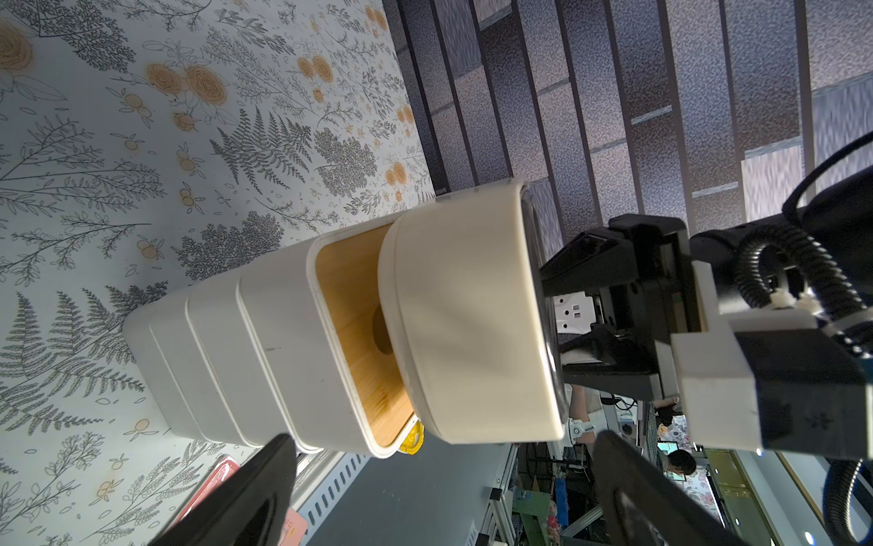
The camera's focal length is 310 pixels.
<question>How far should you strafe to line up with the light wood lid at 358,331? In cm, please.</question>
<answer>left 4.5 cm</answer>
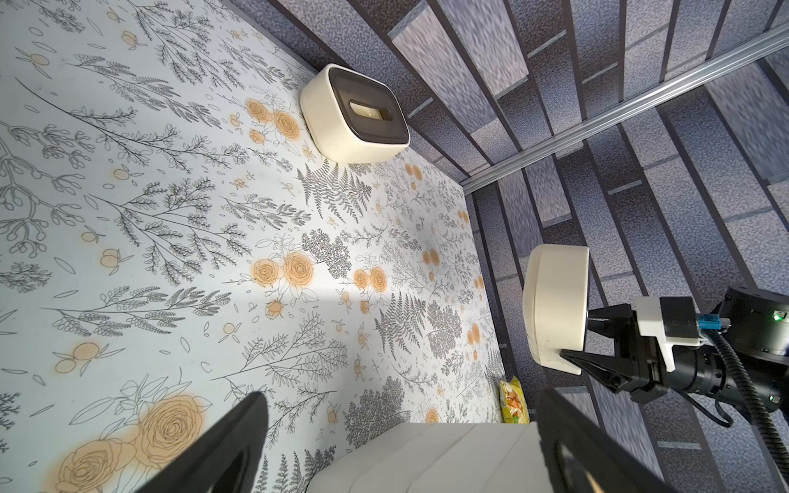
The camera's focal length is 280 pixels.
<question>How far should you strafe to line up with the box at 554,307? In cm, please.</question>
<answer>right 19.4 cm</answer>
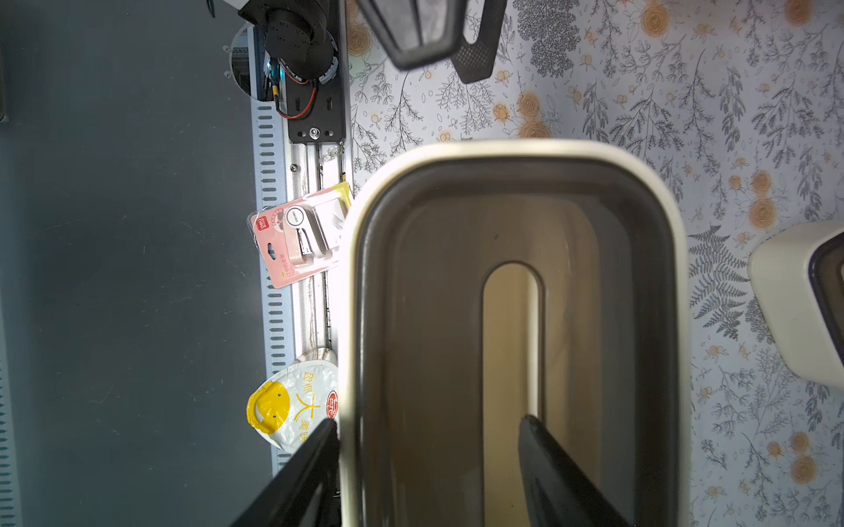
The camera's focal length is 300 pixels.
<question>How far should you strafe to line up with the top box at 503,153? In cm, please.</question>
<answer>right 2.4 cm</answer>
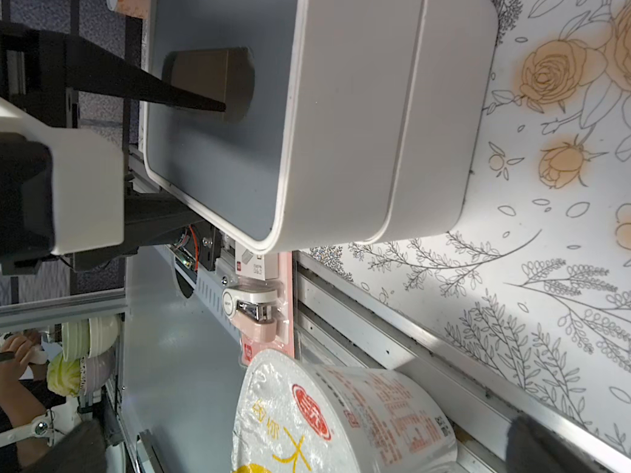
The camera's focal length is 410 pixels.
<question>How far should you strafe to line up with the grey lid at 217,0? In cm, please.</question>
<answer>left 4.0 cm</answer>
